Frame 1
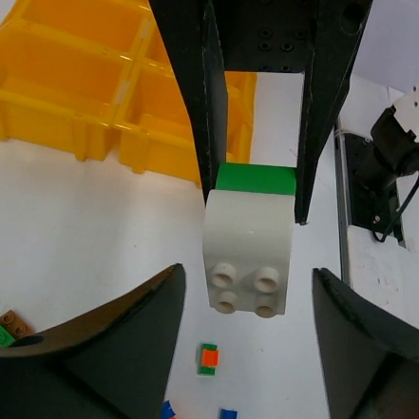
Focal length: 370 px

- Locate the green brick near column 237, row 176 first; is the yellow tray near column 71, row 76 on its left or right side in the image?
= left
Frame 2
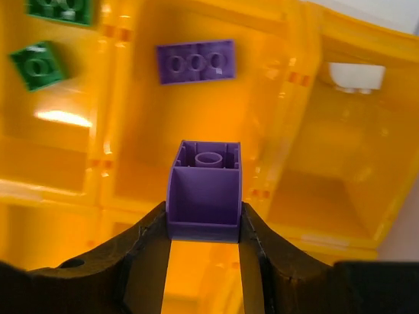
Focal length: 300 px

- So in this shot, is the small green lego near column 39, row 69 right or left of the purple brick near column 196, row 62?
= left
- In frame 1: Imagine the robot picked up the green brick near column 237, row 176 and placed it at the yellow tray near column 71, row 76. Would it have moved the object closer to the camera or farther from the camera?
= farther
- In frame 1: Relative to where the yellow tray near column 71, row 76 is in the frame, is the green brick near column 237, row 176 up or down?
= down
